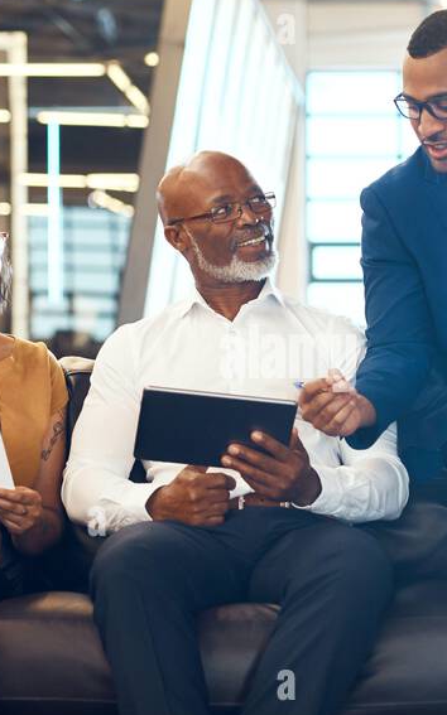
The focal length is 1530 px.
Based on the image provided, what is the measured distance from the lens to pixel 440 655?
2.30m

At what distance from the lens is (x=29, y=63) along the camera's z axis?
790 cm

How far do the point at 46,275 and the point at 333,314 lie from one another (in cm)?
532

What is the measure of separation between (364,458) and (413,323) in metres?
0.30

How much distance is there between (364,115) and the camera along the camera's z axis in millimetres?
14017

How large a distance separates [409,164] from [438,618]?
2.96ft

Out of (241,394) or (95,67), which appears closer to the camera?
(241,394)

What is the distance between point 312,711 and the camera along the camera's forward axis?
216 centimetres

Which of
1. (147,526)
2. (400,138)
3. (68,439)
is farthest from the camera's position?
(400,138)

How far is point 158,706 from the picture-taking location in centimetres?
211

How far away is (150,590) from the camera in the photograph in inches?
87.8

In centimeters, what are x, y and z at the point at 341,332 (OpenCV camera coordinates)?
(22, -5, 283)

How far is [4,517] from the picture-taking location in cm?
249

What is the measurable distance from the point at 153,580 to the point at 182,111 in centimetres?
498

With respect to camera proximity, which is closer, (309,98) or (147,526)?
(147,526)

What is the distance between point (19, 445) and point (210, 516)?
0.40 metres

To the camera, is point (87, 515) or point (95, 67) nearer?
point (87, 515)

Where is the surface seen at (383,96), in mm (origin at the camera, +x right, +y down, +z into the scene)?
(1457, -2377, 13993)

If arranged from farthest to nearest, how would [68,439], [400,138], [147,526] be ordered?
[400,138] → [68,439] → [147,526]

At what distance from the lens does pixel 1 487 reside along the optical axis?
2497 millimetres

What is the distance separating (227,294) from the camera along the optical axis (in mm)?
2823

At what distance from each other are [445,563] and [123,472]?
1.90 ft

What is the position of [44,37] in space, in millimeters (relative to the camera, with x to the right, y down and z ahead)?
(-888, -1596, 7745)
